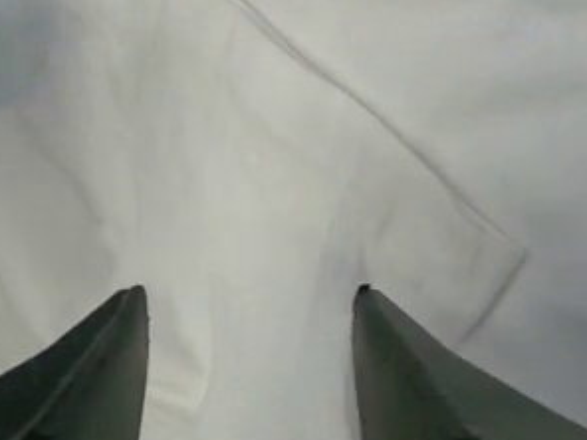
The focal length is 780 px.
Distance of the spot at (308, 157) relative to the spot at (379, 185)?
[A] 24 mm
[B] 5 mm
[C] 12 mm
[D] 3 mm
A
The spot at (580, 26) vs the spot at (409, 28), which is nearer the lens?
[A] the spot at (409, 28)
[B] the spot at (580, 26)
B
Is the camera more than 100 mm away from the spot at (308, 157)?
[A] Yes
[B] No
A
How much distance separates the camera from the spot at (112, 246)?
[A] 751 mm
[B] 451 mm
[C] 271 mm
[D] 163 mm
C
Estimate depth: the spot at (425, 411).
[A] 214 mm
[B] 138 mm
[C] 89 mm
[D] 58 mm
C
